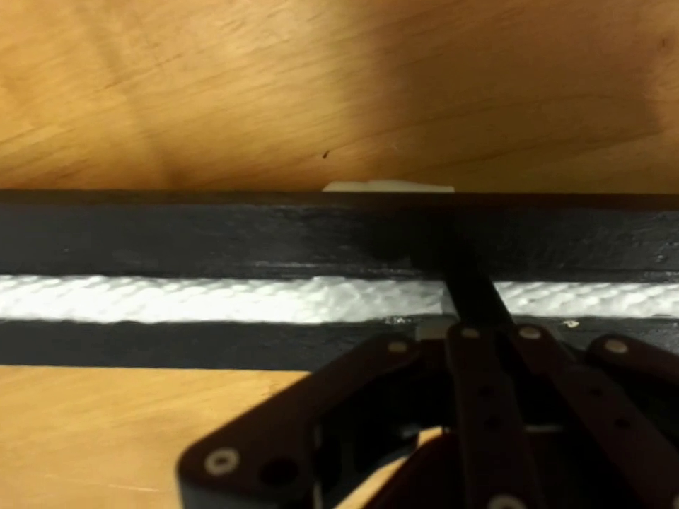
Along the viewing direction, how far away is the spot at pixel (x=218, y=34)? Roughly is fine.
approximately 20 cm
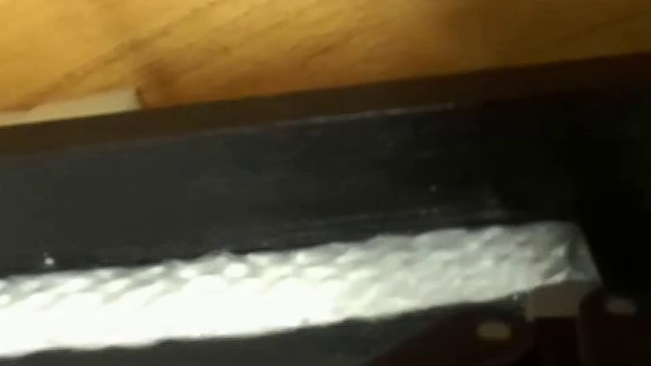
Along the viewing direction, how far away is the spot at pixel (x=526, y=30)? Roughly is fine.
approximately 20 cm
